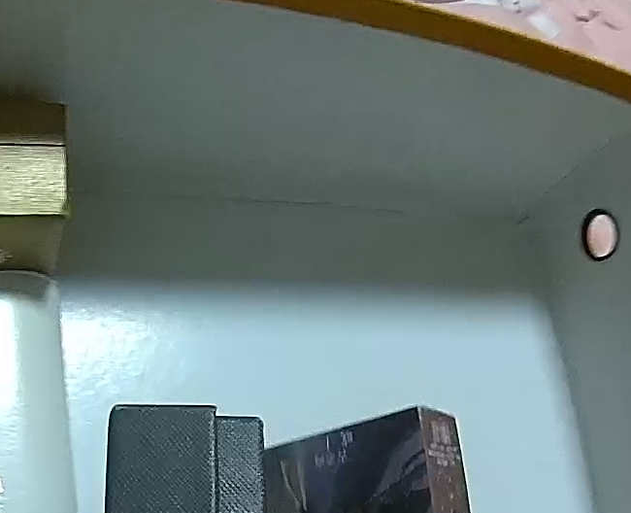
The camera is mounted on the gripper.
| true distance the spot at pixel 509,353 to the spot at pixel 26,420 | 212 mm |
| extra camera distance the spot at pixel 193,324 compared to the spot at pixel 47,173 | 58 mm |
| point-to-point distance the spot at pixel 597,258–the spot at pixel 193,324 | 185 mm |
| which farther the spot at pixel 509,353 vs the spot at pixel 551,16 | the spot at pixel 551,16 |
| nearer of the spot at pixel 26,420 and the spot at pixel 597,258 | the spot at pixel 26,420 |
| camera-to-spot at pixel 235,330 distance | 269 mm |
